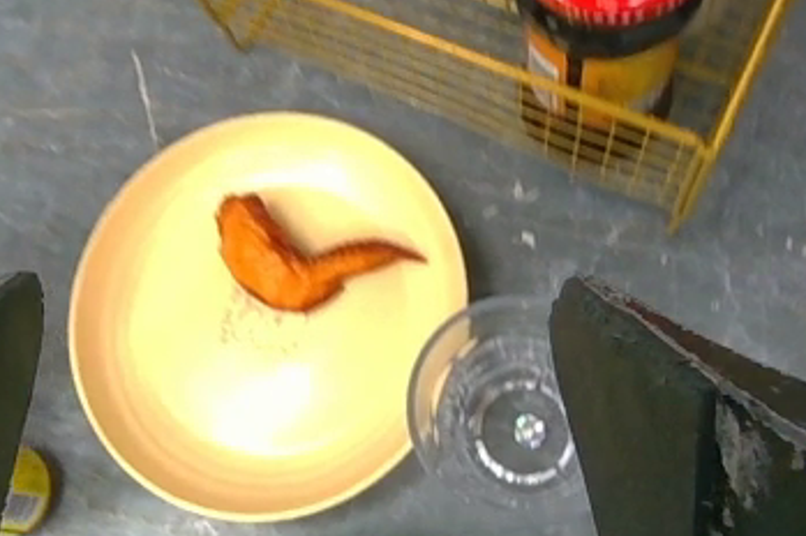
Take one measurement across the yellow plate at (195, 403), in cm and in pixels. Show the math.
Physical size ≈ 20.1 cm
Opposite edges: (184, 509), (336, 120)
Size in the image = √((336 - 184)² + (509 - 120)²) = 418 px
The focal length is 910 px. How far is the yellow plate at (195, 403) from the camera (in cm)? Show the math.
Distance from the camera = focal length × physical size / size in the image = 910 × 20.1 / 418 = 43.8 cm
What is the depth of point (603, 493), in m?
0.12
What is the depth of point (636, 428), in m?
0.11
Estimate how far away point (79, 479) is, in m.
0.46
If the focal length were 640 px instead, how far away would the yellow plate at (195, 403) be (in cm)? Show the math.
Distance from the camera = focal length × physical size / size in the image = 640 × 20.1 / 418 = 30.8 cm
